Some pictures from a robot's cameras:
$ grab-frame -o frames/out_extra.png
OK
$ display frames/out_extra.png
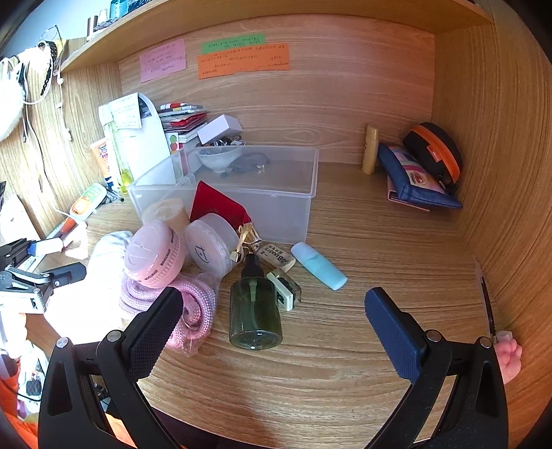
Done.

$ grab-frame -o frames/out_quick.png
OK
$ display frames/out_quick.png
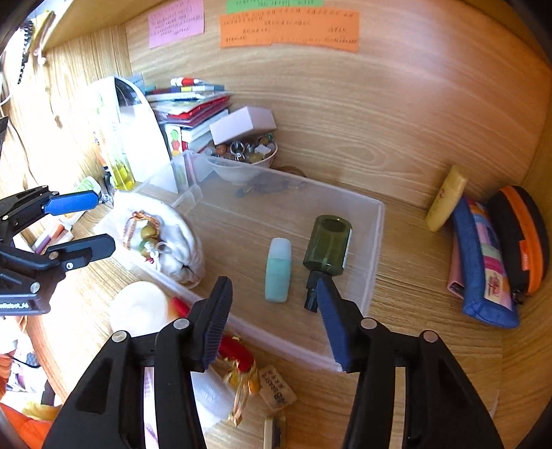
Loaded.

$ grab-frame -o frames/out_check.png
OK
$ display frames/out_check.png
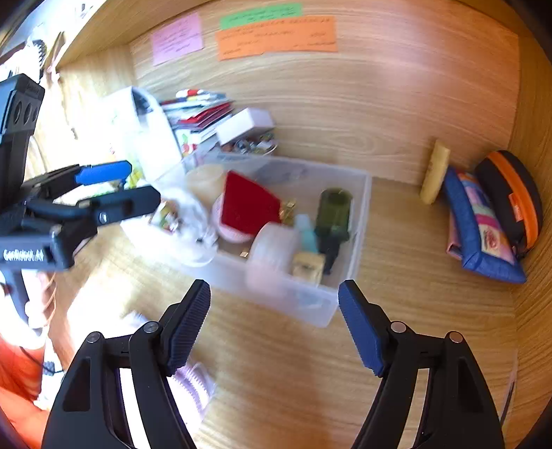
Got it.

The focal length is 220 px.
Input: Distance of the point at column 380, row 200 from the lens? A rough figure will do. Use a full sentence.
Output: The camera's distance to the point at column 380, row 200 comes out to 30cm.
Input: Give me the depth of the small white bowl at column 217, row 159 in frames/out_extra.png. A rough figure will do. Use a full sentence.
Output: By my estimate, the small white bowl at column 217, row 159 in frames/out_extra.png is 40cm from the camera.
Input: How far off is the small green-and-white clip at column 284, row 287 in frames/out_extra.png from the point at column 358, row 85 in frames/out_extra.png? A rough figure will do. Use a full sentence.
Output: The direct distance between the point at column 358, row 85 in frames/out_extra.png and the small green-and-white clip at column 284, row 287 in frames/out_extra.png works out to 41cm.
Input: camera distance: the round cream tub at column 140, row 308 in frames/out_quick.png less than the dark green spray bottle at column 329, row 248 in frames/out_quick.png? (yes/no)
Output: yes
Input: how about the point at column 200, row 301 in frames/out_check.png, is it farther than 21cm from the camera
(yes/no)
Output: no
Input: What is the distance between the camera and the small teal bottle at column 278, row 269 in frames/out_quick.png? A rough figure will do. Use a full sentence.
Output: Measured from the camera, the small teal bottle at column 278, row 269 in frames/out_quick.png is 22cm away.
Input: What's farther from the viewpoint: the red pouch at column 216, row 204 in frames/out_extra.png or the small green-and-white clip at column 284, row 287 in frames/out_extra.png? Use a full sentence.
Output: For the red pouch at column 216, row 204 in frames/out_extra.png versus the small green-and-white clip at column 284, row 287 in frames/out_extra.png, the deeper object is the red pouch.
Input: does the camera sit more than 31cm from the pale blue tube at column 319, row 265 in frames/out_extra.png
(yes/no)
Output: no
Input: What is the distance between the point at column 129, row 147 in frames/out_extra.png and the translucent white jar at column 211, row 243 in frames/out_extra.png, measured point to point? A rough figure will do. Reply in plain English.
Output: Straight-line distance, the point at column 129, row 147 in frames/out_extra.png to the translucent white jar at column 211, row 243 in frames/out_extra.png: 39cm.
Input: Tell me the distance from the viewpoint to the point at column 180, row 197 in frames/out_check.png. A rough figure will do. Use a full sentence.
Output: Measured from the camera, the point at column 180, row 197 in frames/out_check.png is 21cm away.
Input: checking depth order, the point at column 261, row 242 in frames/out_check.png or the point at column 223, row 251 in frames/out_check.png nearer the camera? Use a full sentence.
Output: Between the point at column 261, row 242 in frames/out_check.png and the point at column 223, row 251 in frames/out_check.png, the one closer to the camera is the point at column 261, row 242 in frames/out_check.png.
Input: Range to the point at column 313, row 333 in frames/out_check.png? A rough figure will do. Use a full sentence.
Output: The camera's distance to the point at column 313, row 333 in frames/out_check.png comes out to 18cm.
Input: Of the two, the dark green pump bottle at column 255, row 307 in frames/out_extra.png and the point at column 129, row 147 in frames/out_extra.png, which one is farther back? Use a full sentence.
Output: Between the dark green pump bottle at column 255, row 307 in frames/out_extra.png and the point at column 129, row 147 in frames/out_extra.png, the more distant from the lens is the point at column 129, row 147 in frames/out_extra.png.
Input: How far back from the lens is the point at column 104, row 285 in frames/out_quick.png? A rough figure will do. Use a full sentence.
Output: The point at column 104, row 285 in frames/out_quick.png has a depth from the camera of 21cm.
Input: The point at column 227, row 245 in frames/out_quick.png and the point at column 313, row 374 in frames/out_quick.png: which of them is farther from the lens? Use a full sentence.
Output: Of the point at column 227, row 245 in frames/out_quick.png and the point at column 313, row 374 in frames/out_quick.png, the one sitting further away is the point at column 227, row 245 in frames/out_quick.png.
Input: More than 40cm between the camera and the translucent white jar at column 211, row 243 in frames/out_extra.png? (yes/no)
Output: no
